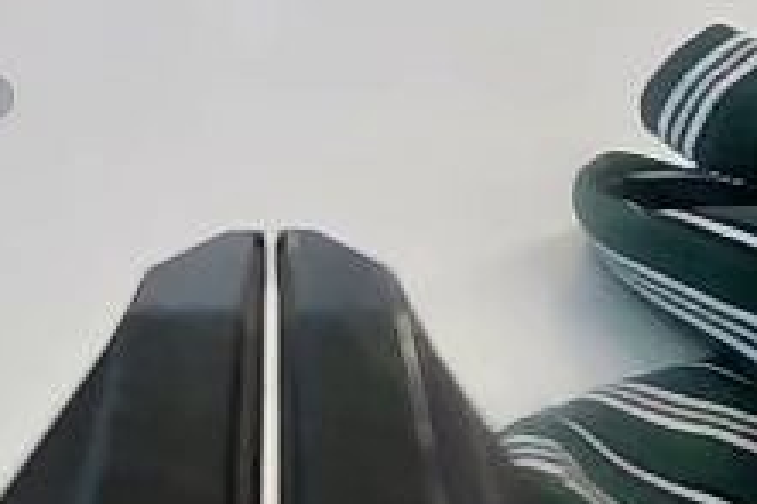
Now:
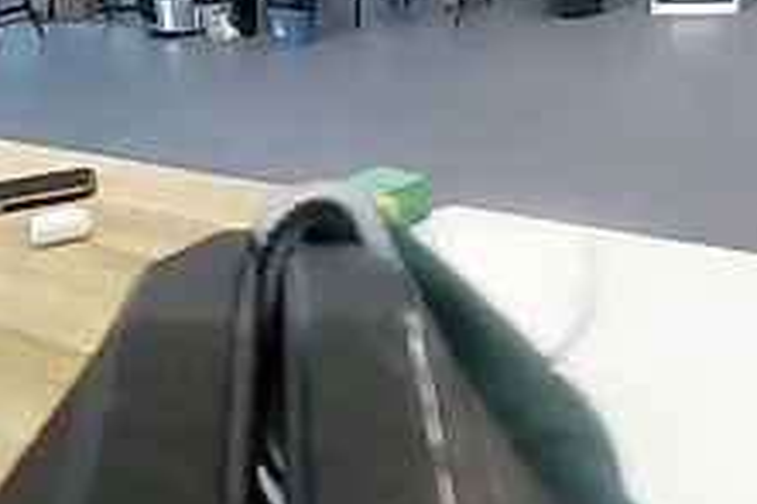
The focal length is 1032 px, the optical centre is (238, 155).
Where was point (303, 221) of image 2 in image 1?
on the gripper
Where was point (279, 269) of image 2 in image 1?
on the gripper
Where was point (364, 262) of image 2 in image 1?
on the gripper
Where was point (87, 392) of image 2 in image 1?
on the gripper
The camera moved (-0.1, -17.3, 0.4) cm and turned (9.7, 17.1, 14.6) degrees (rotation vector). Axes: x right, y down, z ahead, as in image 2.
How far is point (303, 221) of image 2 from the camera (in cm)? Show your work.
Match in image 1: it moves with the camera, so can't triangulate
Depth by eye ≈ 9.3 cm
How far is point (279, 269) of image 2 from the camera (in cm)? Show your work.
Match in image 1: it moves with the camera, so can't triangulate
Depth by eye ≈ 8.6 cm
